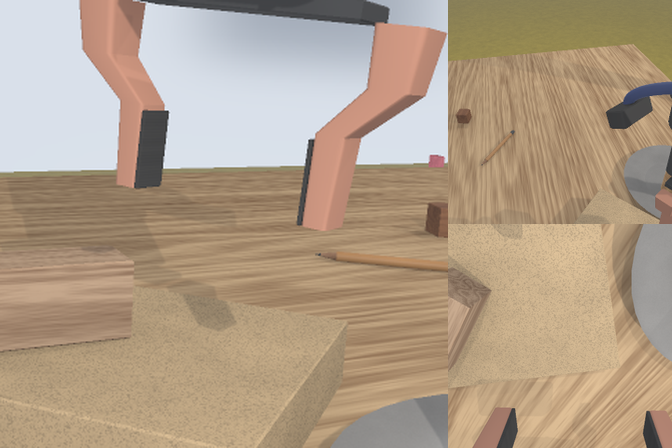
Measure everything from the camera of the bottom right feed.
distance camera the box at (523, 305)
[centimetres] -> 17.4 cm
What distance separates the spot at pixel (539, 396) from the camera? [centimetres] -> 25.3 cm
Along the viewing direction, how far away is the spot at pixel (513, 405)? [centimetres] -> 26.4 cm
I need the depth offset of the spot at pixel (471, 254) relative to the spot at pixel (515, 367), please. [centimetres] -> -3.8 cm
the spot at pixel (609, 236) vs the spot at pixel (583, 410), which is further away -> The spot at pixel (583, 410)
